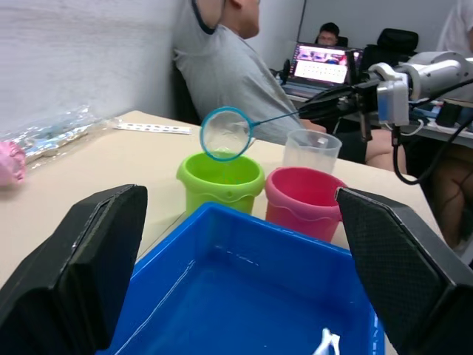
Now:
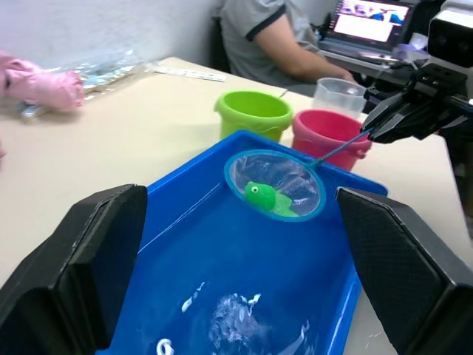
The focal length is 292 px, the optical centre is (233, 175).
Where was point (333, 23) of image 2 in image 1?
[293, 68]
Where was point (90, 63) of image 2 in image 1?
[38, 126]
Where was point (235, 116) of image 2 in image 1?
[200, 185]
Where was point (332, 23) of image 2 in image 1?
[292, 68]
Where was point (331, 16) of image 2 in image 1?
[290, 62]
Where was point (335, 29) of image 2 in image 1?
[295, 74]
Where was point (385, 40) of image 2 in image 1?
[342, 81]
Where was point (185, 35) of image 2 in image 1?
[146, 88]
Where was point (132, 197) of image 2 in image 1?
on the gripper
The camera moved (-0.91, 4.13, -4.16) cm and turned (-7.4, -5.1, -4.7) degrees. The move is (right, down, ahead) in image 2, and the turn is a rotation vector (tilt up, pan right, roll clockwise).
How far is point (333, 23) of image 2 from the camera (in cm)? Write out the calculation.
Match in image 1: (293, 68)
Lens distortion: small
Without the rotation = (293, 68) rotated by (7.4, 5.1, 4.7) degrees = (336, 26)
Disparity in x = 336 − 333 = 3 px, too small to triangulate
Depth by eye ≈ 119.8 cm
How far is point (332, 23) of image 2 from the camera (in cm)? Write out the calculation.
Match in image 1: (292, 68)
Lens distortion: small
Without the rotation = (292, 68) rotated by (7.4, 5.1, 4.7) degrees = (335, 26)
Disparity in x = 335 − 332 = 3 px, too small to triangulate
Depth by eye ≈ 119.9 cm
